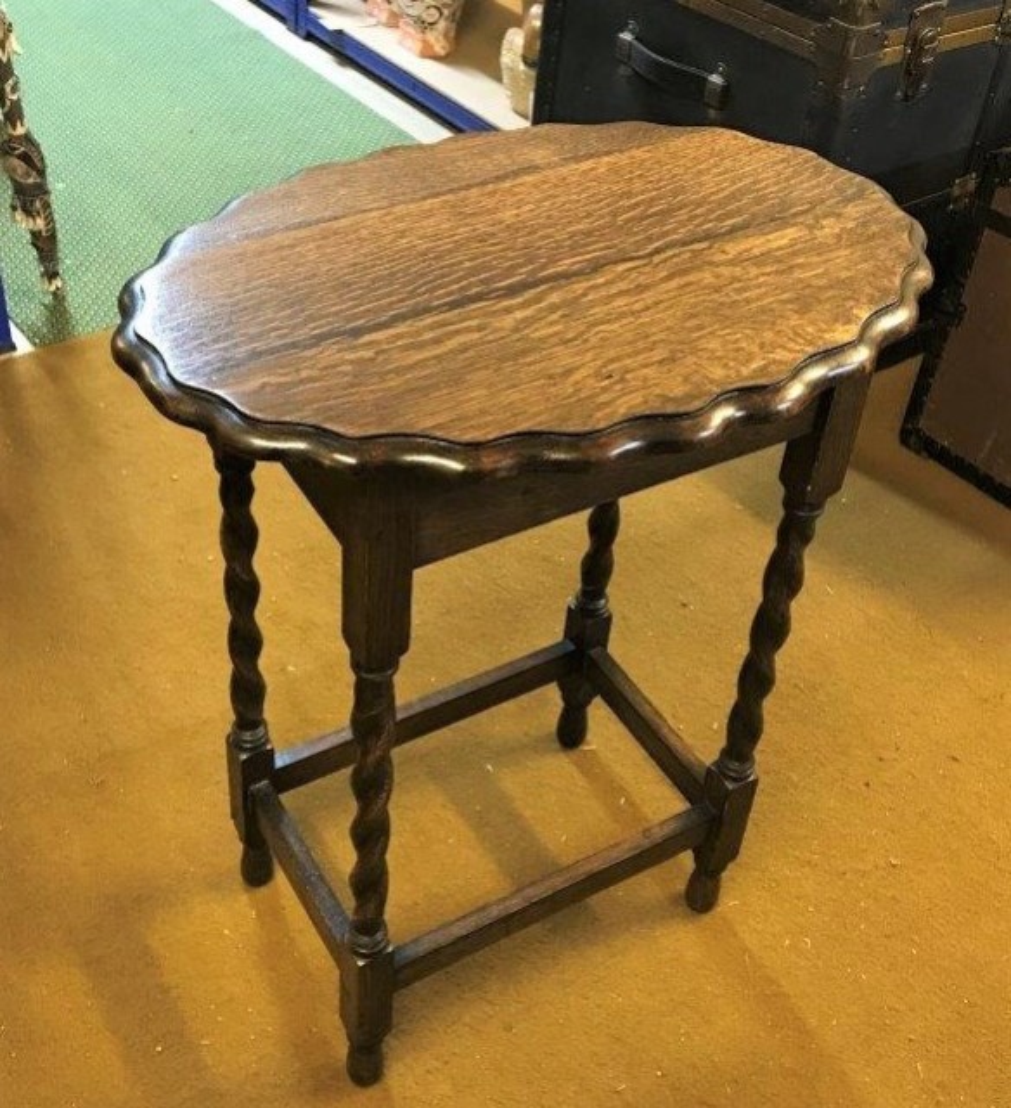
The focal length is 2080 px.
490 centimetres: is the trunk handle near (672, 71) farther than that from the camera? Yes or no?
no
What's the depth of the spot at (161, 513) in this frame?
around 243.9 centimetres
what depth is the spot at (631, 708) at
around 198.0 centimetres
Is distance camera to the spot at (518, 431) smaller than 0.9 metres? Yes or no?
no
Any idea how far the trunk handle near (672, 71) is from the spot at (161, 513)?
around 80.0 centimetres
